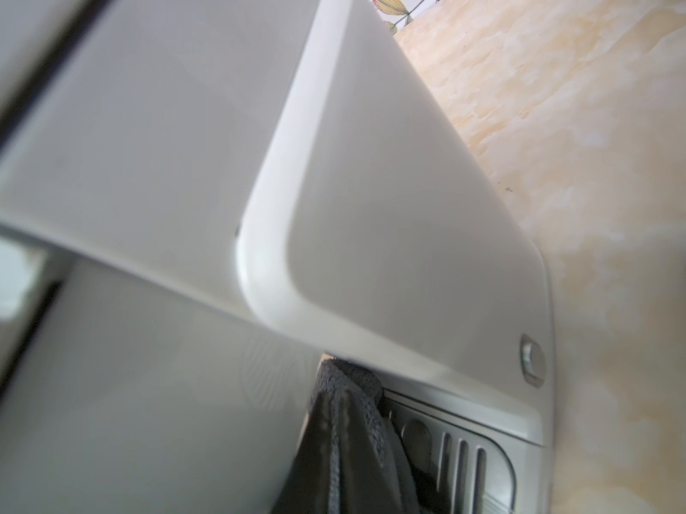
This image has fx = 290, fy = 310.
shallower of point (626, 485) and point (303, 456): Point (303, 456).
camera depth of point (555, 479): 15.2 centimeters.
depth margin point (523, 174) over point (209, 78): 16.8 centimeters.
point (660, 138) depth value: 17.3 centimeters.
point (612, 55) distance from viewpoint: 20.7 centimeters.
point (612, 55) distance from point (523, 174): 9.7 centimeters.
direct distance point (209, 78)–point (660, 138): 24.6 centimeters.
